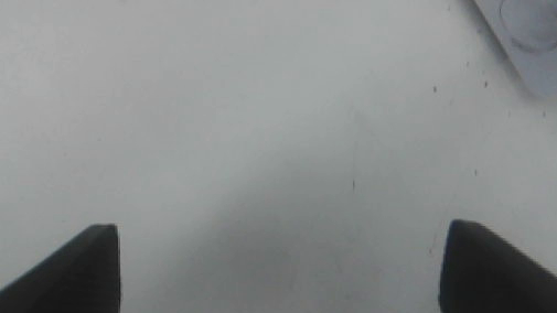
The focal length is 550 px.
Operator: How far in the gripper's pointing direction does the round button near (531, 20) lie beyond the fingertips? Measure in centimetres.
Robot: 18.4 centimetres.
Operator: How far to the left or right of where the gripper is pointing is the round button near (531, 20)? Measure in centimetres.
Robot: 13.3 centimetres right.
